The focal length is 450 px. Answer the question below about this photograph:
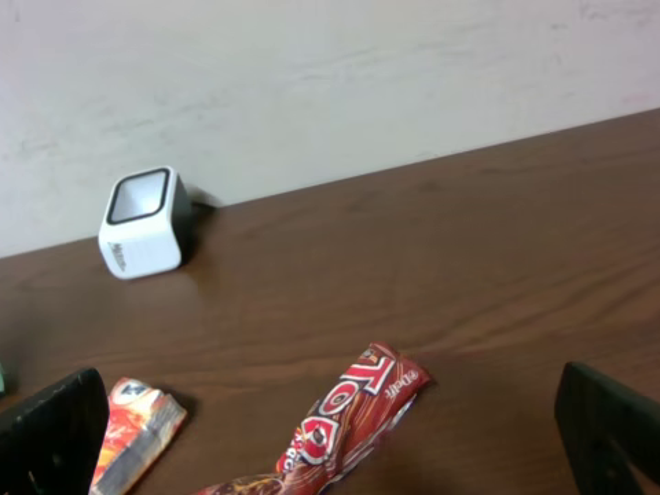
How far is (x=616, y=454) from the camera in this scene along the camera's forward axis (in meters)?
0.081

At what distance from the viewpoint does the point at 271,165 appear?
600 mm

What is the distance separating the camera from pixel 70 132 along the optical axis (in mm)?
575

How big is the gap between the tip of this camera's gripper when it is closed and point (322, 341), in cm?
26.1

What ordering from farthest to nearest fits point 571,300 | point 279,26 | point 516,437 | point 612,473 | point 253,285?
point 279,26 → point 253,285 → point 571,300 → point 516,437 → point 612,473

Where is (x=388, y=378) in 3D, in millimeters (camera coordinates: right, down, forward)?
(35, 80, 271)

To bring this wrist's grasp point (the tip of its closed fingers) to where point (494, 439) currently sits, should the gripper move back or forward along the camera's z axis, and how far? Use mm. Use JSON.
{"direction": "forward", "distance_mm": 158}

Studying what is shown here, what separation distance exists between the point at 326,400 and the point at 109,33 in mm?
494

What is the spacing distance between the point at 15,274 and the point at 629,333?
0.704m

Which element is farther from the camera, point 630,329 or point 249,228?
point 249,228

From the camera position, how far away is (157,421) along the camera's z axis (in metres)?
0.289

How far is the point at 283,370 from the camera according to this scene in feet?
1.106

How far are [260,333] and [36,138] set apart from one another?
0.441 metres

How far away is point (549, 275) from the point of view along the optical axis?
13.95 inches

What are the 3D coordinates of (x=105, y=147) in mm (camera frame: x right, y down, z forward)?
(-299, -132, 586)

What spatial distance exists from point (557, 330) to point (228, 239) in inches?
14.47

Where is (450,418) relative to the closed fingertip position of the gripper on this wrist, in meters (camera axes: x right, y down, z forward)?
(0.074, 0.069, 0.176)

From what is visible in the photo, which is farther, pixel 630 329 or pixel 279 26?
pixel 279 26

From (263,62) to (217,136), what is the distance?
4.42 inches

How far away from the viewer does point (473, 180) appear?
513 mm

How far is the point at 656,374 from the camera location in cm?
26.2

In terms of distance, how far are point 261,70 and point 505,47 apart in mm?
291

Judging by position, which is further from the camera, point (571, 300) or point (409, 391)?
point (571, 300)

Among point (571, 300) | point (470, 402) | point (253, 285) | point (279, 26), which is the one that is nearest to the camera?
point (470, 402)

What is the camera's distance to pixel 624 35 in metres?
0.520

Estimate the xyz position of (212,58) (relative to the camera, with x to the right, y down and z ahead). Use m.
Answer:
(-0.141, -0.227, 0.530)

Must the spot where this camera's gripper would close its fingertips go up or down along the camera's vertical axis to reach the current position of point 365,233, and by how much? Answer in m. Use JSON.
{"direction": "up", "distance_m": 0.050}
